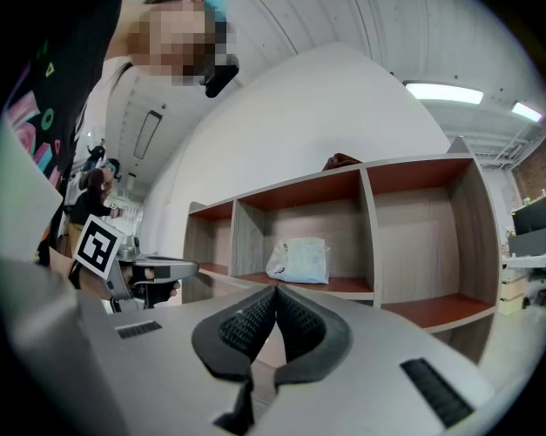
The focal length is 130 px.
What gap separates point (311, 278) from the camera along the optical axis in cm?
23.1

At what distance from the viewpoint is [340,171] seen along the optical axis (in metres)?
0.220

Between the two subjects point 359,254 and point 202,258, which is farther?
point 202,258

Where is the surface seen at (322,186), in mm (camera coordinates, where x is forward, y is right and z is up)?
(273, 108, 69)

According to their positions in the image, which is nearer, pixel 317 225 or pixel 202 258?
pixel 317 225

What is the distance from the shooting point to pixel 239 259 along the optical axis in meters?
0.334

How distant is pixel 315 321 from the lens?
0.060 metres

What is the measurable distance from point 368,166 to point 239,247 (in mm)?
342

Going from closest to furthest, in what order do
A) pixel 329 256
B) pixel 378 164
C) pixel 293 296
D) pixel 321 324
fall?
pixel 321 324 → pixel 293 296 → pixel 378 164 → pixel 329 256

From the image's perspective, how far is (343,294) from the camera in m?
0.173

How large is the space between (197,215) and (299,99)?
74.1 cm

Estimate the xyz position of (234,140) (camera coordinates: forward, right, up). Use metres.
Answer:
(0.711, -0.231, 0.467)

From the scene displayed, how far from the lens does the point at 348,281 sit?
239 millimetres

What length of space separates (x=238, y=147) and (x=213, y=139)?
0.445 m

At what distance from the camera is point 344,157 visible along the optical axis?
21.5cm

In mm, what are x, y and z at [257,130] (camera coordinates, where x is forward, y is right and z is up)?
(617, -83, 464)

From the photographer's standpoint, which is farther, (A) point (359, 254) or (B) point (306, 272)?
(A) point (359, 254)

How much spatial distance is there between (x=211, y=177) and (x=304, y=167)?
0.588 meters

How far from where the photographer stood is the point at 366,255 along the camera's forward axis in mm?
248

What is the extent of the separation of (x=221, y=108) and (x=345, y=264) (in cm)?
174.1

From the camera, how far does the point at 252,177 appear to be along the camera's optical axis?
53.1 cm

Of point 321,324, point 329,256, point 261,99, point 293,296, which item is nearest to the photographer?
point 321,324

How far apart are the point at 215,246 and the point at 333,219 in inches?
19.74
